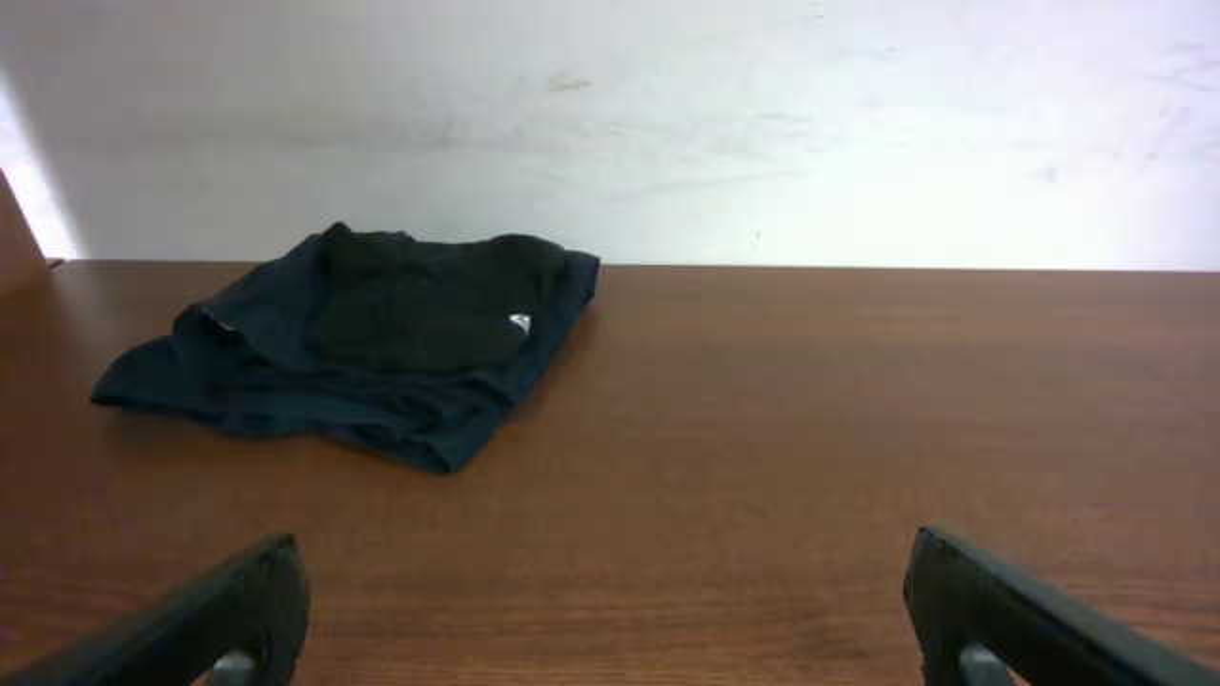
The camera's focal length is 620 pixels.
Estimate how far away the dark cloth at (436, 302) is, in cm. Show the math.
Actual size ≈ 14.7 cm
Opposite edges: (331, 295), (536, 309)
Size in pixels = √((536 − 331)² + (309 − 295)²) = 205 px
Depth = focal length × actual size ÷ size in pixels = 620 × 14.7 ÷ 205 = 44.5 cm
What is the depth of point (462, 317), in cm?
42.5
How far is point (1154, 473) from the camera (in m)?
0.362
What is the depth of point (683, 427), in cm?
39.8
